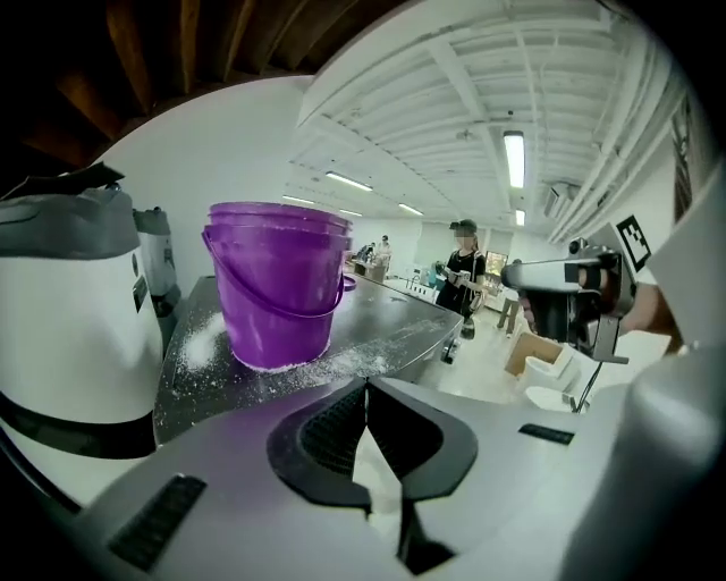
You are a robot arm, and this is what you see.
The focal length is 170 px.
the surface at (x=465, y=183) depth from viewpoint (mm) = 2736
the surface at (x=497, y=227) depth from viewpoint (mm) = 4265
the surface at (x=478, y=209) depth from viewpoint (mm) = 3786
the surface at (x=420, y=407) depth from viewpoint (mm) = 65
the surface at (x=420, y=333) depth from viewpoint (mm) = 313
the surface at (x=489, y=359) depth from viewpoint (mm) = 2164
